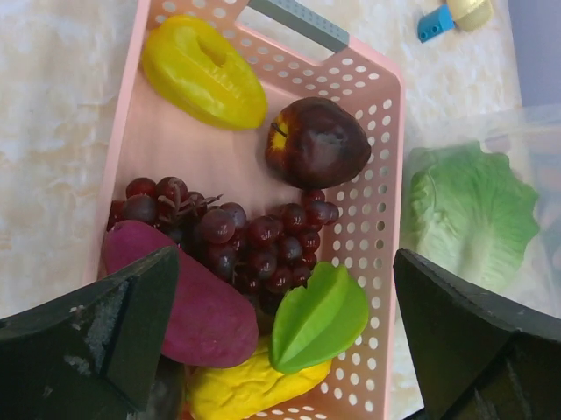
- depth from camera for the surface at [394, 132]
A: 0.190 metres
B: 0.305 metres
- B
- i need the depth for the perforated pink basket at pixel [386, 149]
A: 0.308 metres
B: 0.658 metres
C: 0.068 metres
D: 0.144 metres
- A
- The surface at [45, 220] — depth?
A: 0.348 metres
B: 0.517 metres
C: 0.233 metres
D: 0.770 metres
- C
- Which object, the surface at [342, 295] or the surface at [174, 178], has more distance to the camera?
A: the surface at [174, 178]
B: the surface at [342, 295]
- B
